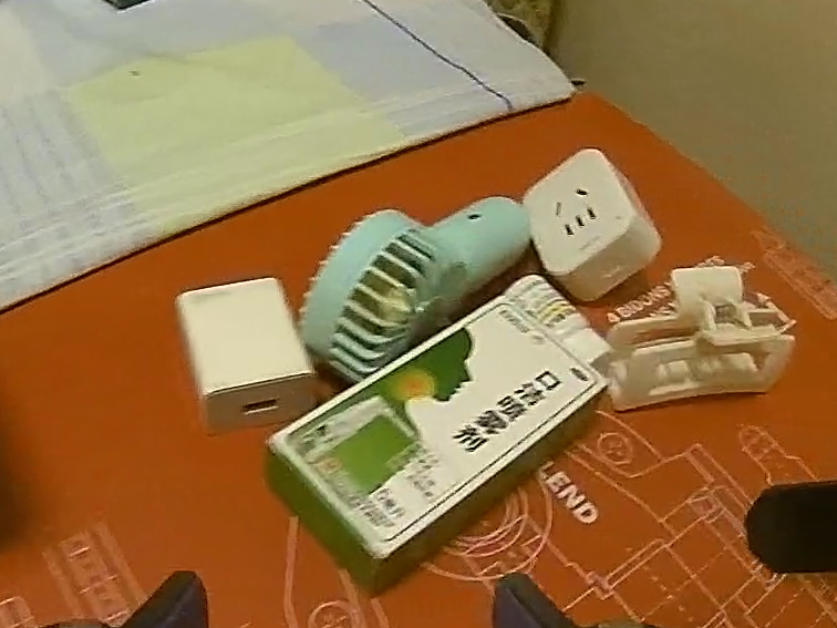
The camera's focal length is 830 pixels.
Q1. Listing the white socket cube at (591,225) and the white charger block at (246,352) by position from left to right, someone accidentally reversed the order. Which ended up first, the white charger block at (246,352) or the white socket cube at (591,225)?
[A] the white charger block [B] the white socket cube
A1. [B]

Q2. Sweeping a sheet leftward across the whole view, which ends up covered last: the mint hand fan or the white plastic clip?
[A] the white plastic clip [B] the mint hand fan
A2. [B]

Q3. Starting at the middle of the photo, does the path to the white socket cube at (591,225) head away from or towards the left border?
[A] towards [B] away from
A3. [B]

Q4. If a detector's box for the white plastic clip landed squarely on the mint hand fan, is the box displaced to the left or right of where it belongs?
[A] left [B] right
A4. [A]

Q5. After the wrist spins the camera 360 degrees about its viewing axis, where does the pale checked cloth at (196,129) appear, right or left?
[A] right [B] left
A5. [B]

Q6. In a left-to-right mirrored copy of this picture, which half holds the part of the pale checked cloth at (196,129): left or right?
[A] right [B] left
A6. [A]

